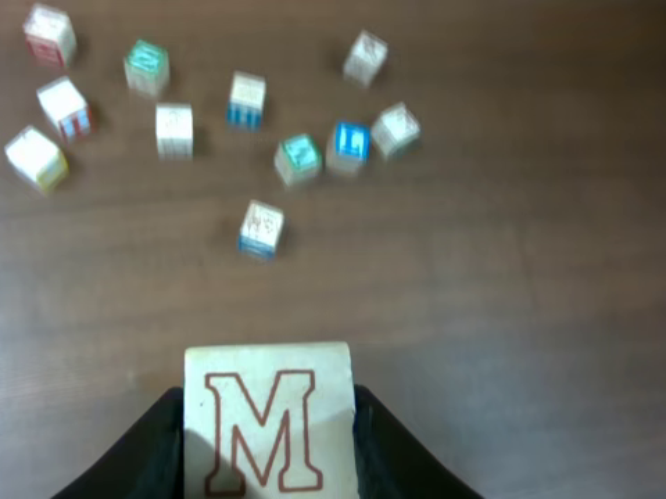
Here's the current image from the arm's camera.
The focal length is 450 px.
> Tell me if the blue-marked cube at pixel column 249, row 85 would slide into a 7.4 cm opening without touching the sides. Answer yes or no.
Yes
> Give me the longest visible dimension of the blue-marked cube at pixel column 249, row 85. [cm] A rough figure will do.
5 cm
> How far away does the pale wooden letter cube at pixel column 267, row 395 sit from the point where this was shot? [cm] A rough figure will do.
8 cm
